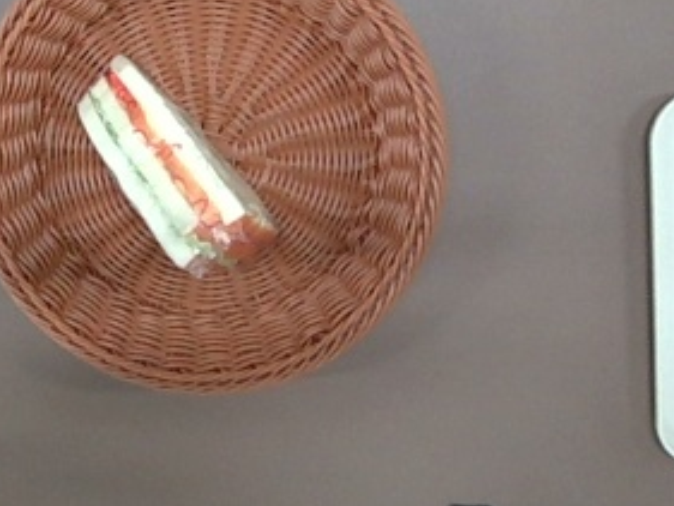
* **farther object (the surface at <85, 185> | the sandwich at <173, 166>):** the surface at <85, 185>
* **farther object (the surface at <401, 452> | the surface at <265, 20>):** the surface at <401, 452>
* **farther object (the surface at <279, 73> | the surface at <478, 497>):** the surface at <478, 497>
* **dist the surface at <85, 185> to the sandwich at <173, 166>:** 12 cm
